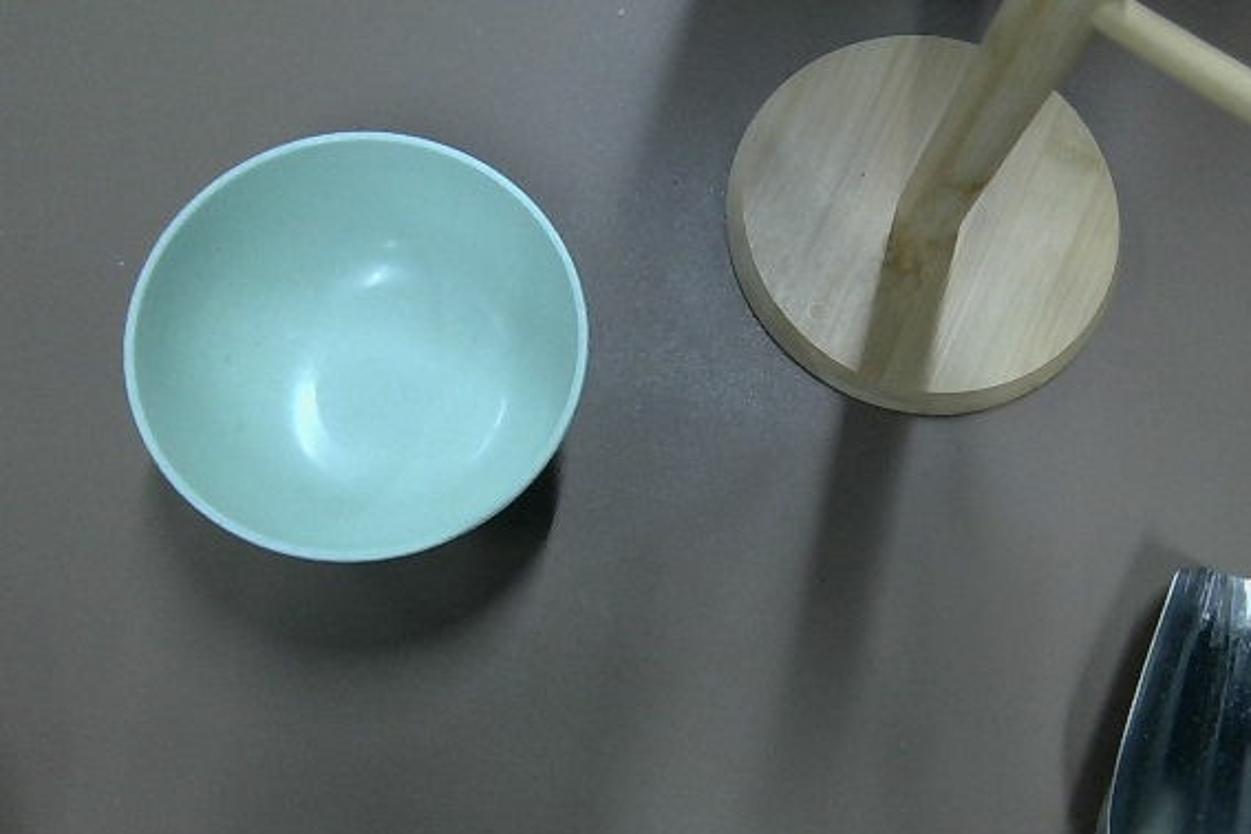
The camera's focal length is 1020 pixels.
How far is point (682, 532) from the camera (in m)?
0.356
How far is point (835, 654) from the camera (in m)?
0.352
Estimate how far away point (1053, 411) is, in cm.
37.7
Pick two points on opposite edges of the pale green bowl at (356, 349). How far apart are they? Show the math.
Actual size ≈ 13.3 cm
Edges: (124, 346), (585, 346)
Size in the image = 585 - 124 = 461 px
